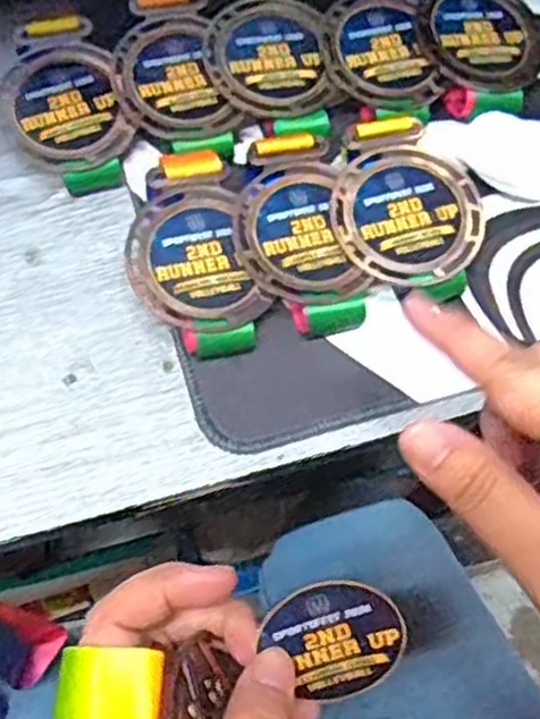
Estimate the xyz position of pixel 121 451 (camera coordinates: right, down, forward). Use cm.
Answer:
(-6.1, 3.8, 34.6)

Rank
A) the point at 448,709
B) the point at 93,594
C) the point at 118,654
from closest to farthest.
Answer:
the point at 118,654 < the point at 448,709 < the point at 93,594

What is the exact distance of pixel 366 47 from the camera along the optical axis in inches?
16.25

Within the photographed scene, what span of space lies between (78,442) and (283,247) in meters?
0.119

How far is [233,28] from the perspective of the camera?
0.409m

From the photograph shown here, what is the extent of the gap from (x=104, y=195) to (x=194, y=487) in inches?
5.78

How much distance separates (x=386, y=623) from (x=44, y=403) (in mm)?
175

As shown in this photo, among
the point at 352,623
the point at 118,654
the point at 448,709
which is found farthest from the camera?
the point at 448,709

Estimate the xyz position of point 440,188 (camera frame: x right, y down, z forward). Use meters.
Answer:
(0.074, -0.074, 0.380)

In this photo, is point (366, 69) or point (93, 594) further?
point (93, 594)

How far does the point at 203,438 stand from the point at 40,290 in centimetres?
10.2

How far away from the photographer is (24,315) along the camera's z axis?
373mm

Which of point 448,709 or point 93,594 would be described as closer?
point 448,709

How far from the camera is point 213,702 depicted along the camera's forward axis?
257mm

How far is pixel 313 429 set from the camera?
0.357 meters

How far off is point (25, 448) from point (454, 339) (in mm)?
182

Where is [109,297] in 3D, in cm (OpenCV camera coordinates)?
(-7.2, -2.7, 37.9)

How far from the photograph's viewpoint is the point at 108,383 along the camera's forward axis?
0.360 m

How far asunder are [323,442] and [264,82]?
0.171m

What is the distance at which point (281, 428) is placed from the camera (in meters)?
0.355

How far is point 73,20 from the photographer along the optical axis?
40.9cm

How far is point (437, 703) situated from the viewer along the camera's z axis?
1.616 ft

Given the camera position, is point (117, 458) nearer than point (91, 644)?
No
